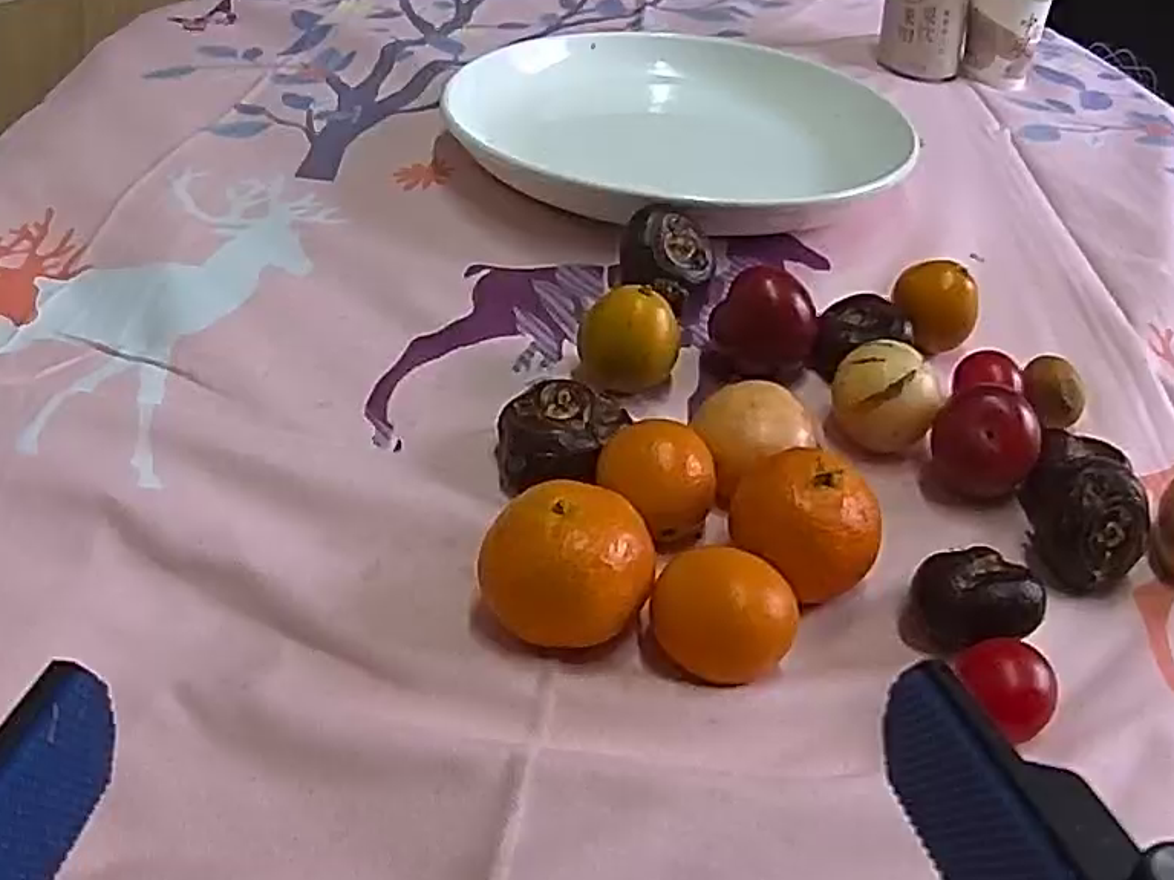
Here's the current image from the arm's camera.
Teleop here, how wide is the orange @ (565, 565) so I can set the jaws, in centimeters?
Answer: The orange @ (565, 565): about 4.6 centimeters.
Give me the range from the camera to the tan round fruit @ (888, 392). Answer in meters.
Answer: 0.301 meters.
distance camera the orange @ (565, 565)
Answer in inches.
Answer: It's about 9.4 inches away.
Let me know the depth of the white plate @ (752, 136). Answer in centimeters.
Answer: I'd estimate 52.1 centimeters.
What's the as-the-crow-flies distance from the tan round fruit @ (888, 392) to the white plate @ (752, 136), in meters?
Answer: The distance is about 0.269 meters.
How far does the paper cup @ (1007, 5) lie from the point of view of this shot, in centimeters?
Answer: 57.8 centimeters from the camera.
